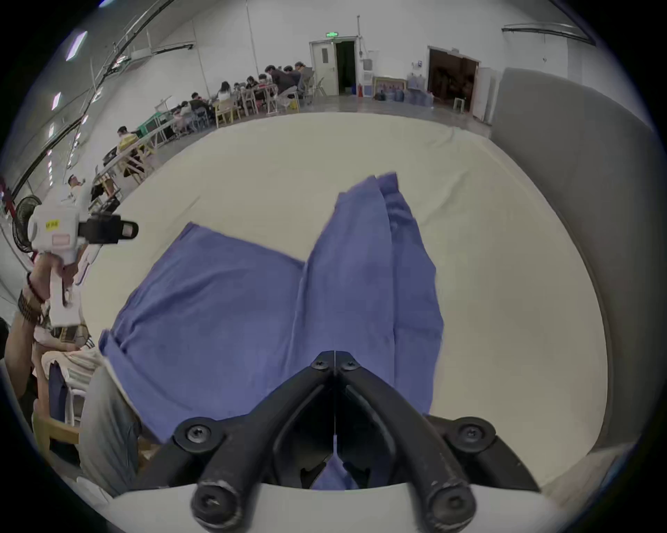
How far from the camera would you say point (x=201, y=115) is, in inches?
Close to 140.2 in.
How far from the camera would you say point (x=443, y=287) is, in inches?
Close to 9.9 in.
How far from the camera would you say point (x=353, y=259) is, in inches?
Close to 11.0 in.
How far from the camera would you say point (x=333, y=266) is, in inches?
Close to 10.9 in.
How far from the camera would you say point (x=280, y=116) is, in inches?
Close to 39.7 in.
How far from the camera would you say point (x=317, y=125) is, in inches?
Close to 29.8 in.
